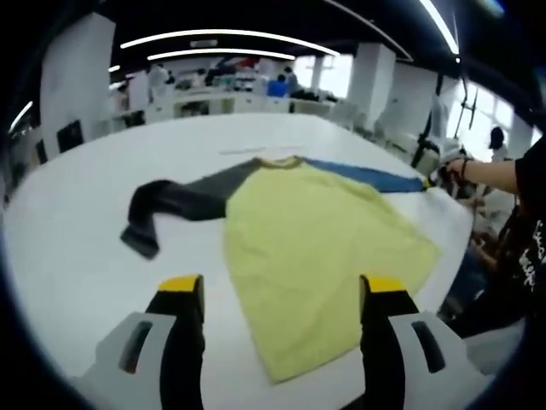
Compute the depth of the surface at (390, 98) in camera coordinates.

143.9in.

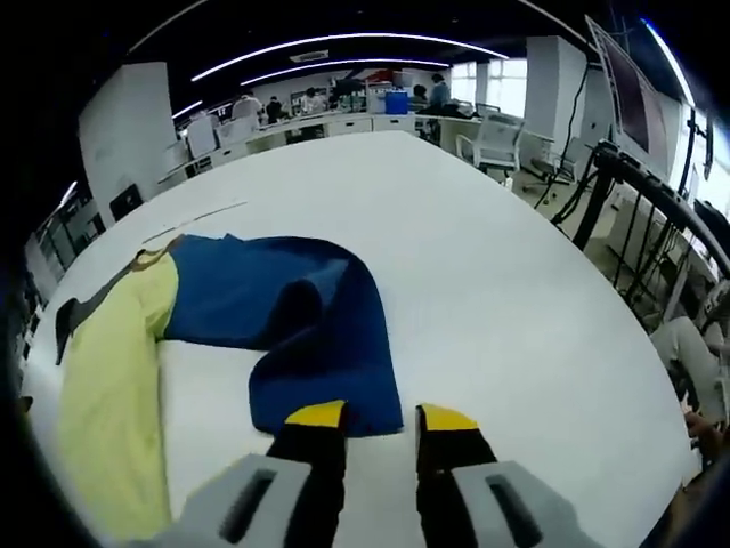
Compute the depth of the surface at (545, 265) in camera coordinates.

7.8in.

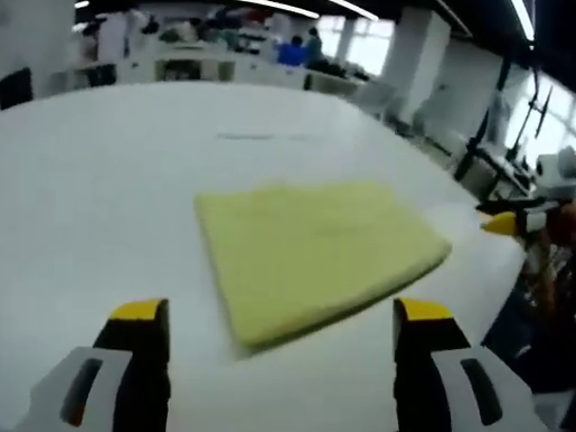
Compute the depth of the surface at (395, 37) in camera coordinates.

133.4in.

